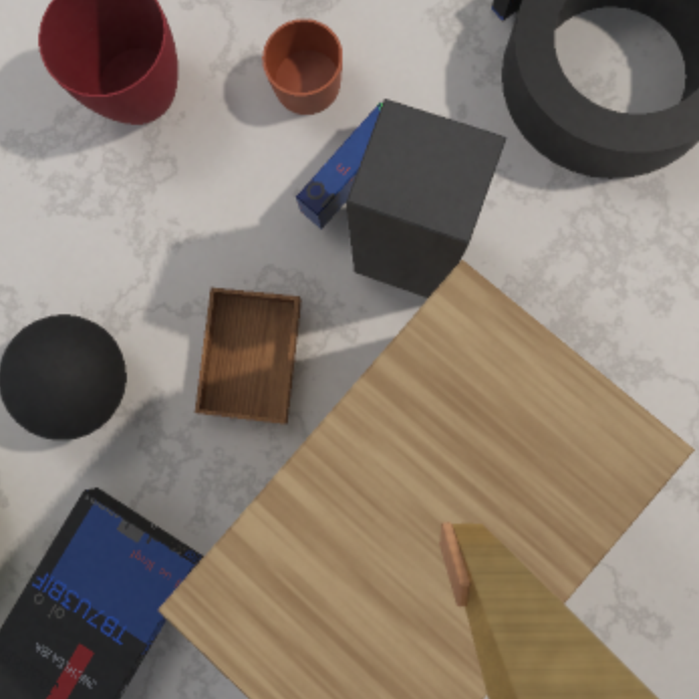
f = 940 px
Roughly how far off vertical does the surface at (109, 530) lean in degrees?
90
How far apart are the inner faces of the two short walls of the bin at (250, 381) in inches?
2.4
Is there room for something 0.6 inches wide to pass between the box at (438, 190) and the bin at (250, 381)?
yep
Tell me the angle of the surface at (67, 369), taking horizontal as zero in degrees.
22
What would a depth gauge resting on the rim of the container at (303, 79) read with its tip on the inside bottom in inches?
1.3
